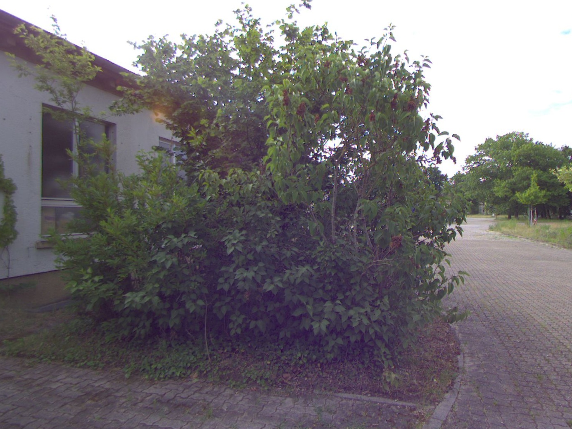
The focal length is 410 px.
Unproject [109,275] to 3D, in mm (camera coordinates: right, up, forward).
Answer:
(-1947, -645, 4694)

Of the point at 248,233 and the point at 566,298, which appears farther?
the point at 566,298

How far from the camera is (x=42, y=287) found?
23.4 ft

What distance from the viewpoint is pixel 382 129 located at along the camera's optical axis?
323cm

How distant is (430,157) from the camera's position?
3.02 metres

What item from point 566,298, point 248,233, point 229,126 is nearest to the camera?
point 248,233

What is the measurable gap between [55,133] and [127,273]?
7023mm

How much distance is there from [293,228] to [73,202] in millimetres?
2461

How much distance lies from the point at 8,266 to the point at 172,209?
4.13 meters

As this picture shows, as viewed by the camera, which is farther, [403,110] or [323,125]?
[323,125]

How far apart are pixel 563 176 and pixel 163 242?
74.4 feet

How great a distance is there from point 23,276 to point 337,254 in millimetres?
5450

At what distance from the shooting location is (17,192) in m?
6.67

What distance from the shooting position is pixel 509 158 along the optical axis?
72.7 meters

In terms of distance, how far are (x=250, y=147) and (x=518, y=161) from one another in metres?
80.9

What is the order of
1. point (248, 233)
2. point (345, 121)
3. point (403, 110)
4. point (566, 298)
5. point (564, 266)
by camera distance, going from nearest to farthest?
point (403, 110) → point (345, 121) → point (248, 233) → point (566, 298) → point (564, 266)

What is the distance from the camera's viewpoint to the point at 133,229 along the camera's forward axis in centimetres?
476

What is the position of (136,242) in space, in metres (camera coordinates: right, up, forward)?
(-1.59, -0.29, 4.48)

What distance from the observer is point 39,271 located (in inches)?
277

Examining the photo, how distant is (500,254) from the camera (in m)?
14.9

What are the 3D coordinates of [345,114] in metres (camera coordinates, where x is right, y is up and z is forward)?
(0.50, 0.80, 3.38)

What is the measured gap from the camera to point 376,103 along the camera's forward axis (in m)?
3.05
